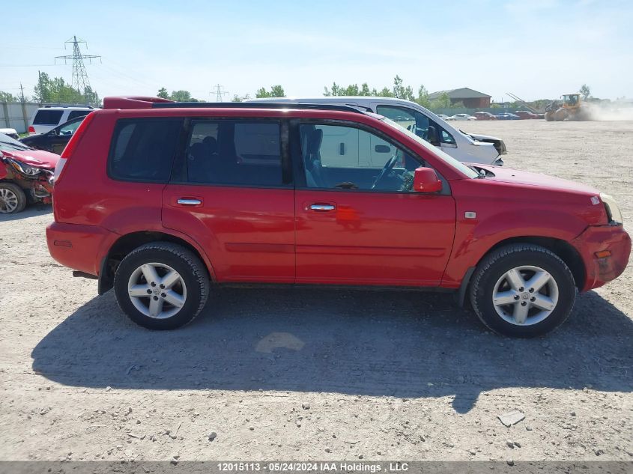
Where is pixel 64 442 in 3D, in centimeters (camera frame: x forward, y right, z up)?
(277, -147, -119)

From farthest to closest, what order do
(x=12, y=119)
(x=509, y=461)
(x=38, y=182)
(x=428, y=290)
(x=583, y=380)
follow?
(x=12, y=119) > (x=38, y=182) > (x=428, y=290) > (x=583, y=380) > (x=509, y=461)

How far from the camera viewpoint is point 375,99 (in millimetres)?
8203

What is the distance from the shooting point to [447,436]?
281 centimetres

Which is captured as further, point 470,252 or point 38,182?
point 38,182

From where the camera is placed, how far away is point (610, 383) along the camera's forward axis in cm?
333

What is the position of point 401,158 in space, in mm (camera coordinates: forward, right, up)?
(3969, 707, 657)

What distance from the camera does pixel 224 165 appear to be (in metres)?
4.02

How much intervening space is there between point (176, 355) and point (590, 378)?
3080mm

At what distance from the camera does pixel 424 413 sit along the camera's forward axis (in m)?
3.01

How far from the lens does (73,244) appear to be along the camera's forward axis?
407 centimetres

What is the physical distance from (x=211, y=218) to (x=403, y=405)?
6.82 feet

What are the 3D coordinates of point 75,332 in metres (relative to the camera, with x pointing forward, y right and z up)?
(4.12, -2.09, -0.83)

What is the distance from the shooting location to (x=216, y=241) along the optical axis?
13.1 feet

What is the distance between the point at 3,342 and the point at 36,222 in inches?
193

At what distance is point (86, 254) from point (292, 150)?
1.98m

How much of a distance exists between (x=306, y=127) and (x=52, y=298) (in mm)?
3151

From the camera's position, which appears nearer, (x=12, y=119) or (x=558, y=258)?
(x=558, y=258)

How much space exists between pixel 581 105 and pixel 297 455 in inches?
2349

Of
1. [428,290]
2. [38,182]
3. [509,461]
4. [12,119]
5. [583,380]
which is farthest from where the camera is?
[12,119]

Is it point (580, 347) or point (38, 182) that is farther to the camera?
point (38, 182)

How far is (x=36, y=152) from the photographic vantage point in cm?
976

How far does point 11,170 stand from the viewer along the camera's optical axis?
8789 millimetres
